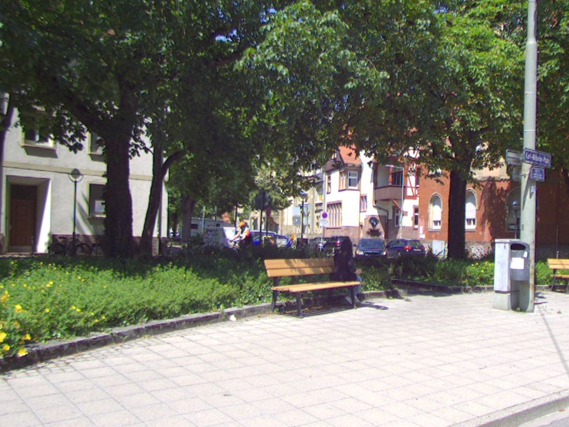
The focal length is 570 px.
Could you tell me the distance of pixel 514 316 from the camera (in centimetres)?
962

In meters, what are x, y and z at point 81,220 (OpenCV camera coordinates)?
(-9.72, 0.38, 27.77)

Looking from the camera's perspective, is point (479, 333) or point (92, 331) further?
point (479, 333)

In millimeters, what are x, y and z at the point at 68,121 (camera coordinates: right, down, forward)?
(-4609, -1871, 12516)

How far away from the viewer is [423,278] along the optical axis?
15.1 metres

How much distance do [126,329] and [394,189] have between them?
49.6 meters

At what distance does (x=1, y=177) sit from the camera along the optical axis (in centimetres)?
2548

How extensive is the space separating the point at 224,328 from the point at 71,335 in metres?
2.03

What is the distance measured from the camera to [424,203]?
43950mm

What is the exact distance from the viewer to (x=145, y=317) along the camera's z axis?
273 inches

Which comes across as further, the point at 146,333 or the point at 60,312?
the point at 146,333

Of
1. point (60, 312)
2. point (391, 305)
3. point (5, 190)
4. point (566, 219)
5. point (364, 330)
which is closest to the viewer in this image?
point (60, 312)

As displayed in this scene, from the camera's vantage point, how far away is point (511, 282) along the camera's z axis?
10696 mm

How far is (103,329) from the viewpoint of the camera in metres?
6.42

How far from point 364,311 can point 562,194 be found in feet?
101

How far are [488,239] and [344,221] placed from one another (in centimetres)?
2591

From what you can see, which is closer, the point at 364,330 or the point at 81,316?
the point at 81,316

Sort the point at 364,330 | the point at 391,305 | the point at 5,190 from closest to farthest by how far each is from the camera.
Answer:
1. the point at 364,330
2. the point at 391,305
3. the point at 5,190

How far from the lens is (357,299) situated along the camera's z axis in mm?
10030

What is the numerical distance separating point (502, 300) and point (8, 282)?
27.9 ft

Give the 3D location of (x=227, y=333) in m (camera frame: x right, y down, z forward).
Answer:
(-0.70, 1.45, 7.08)

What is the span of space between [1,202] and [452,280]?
20.2 meters

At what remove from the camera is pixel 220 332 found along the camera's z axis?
279 inches
